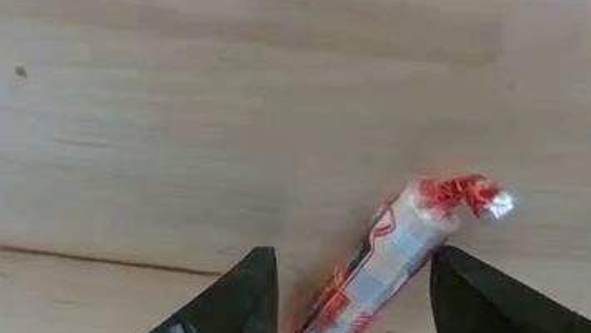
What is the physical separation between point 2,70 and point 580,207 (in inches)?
4.38

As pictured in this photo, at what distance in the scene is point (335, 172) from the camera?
0.104 metres

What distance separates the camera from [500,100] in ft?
0.311

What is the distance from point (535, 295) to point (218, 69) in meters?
0.064

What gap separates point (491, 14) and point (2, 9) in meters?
0.082

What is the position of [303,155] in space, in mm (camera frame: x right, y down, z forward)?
(2, -2, 103)

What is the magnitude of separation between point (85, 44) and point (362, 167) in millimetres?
54

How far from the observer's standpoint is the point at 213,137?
4.03 inches

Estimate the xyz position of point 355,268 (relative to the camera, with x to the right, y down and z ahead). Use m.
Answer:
(0.012, 0.021, 0.109)

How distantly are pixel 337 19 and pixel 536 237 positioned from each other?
0.195ft

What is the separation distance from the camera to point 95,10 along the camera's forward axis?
9.3 centimetres

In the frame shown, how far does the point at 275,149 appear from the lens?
0.103 m

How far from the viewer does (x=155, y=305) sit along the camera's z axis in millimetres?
124

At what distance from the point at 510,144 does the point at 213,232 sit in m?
0.061

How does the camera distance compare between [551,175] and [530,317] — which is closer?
[530,317]

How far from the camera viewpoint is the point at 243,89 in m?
0.098

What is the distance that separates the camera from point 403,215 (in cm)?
10.3

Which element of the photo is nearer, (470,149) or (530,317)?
(530,317)

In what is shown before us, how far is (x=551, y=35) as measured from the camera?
0.291 ft

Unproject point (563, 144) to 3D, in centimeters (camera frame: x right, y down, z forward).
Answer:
(4.9, -0.4, 9.8)

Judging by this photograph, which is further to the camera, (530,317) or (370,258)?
(370,258)
